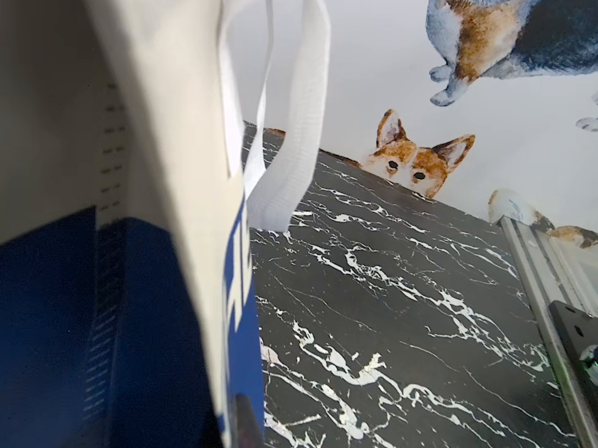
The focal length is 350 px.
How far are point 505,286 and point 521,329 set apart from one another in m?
0.072

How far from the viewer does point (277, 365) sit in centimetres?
27.8

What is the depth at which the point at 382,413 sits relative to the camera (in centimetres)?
28.7

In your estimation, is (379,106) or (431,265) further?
(379,106)

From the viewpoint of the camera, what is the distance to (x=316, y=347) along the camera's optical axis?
0.309 meters

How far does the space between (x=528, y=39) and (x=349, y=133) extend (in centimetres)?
26.7

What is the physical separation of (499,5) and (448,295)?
392 millimetres

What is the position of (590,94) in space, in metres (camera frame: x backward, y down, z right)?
(-0.567, -0.170, 0.393)

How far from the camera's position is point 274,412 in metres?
0.249

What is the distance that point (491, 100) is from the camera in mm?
598

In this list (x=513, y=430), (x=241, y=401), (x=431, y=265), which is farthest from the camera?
(x=431, y=265)

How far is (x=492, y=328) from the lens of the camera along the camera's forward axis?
1.385 feet

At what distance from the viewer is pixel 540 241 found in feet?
2.093

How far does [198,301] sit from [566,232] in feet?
2.437

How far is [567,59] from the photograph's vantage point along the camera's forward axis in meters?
0.554

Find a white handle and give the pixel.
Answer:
[286, 75]

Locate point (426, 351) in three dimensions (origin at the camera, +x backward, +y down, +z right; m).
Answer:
(-0.357, 0.112, 0.114)

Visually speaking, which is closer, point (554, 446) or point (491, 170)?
point (554, 446)
